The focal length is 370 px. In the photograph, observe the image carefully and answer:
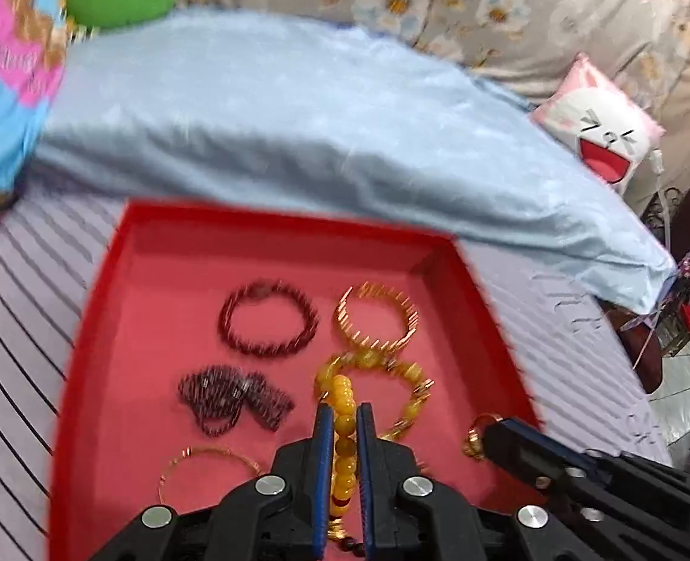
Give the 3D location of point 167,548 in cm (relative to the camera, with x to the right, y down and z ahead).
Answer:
(-3.5, 5.1, 5.2)

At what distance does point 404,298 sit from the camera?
27.7cm

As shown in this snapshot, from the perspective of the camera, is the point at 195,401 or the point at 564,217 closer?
the point at 195,401

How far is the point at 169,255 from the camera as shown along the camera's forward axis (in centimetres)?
24.3

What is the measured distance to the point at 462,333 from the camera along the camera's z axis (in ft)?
0.85

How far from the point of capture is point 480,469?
0.651ft

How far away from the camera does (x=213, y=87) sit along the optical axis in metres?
0.41

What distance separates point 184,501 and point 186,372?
0.07m

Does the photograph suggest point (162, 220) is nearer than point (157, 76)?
Yes

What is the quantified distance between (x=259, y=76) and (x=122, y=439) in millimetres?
494

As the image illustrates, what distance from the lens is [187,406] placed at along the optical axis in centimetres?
17.9

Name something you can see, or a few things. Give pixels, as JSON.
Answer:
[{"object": "small ring", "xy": [475, 438]}]

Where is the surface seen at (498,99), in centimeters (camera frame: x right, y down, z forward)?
(46.5, -56.4, 97.3)

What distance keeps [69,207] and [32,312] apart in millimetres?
116

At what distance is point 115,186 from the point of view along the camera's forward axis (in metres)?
0.34

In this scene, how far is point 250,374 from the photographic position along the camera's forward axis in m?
0.20

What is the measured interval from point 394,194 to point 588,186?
0.59 meters

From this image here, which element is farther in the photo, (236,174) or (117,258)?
(236,174)
